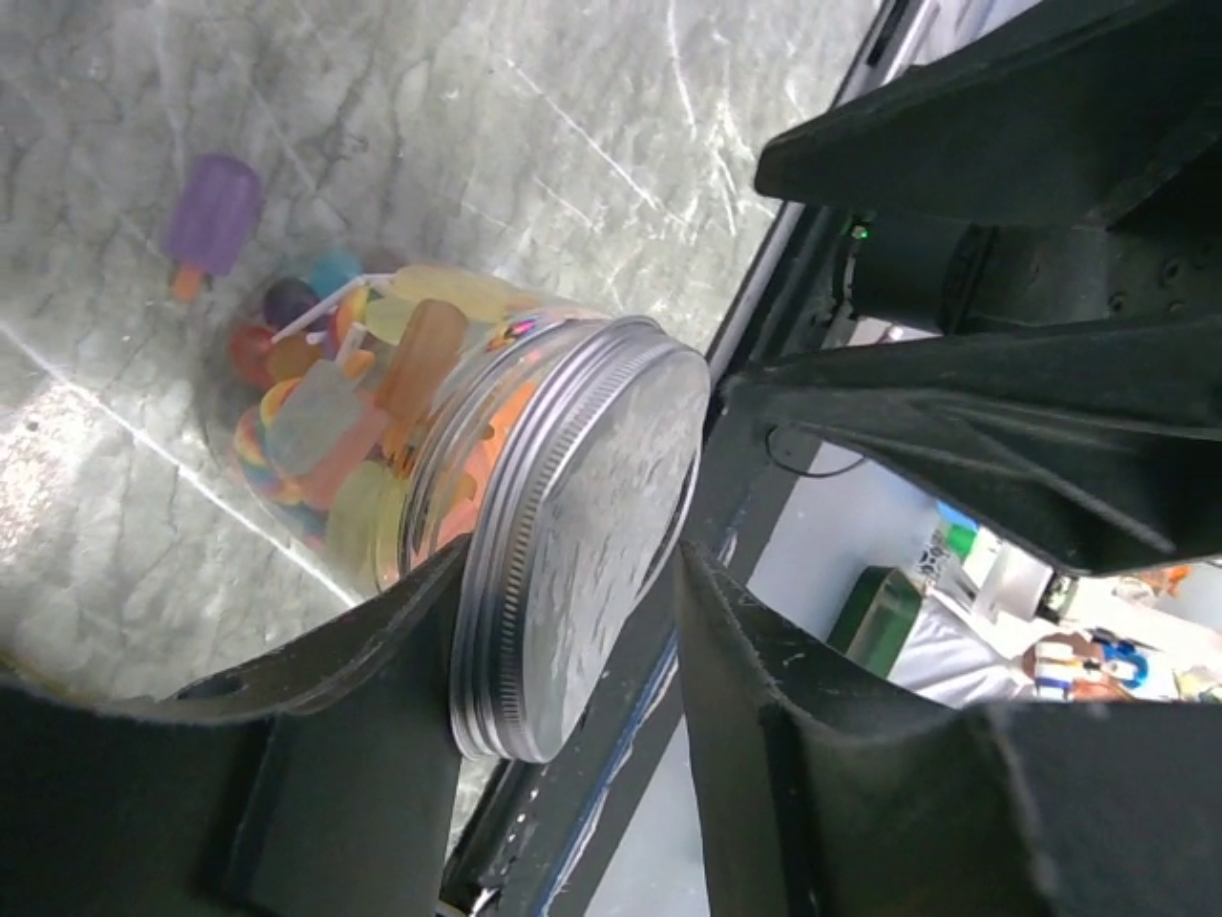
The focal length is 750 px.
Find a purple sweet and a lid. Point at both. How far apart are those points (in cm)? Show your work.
Purple sweet: pixel (222, 195), depth ~ 17.9 cm
Lid: pixel (583, 511), depth ~ 13.2 cm
Difference in the image plane ~ 11.5 cm
Depth difference = 17.9 - 13.2 = 4.7 cm
Distance = sqrt(difference in the image plane**2 + depth difference**2) = sqrt(11.5**2 + 4.7**2) = 12.4 cm
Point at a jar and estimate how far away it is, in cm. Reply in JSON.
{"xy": [417, 405], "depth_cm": 15.4}
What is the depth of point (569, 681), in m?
0.14
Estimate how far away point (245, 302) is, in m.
0.19
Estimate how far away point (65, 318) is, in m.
0.16
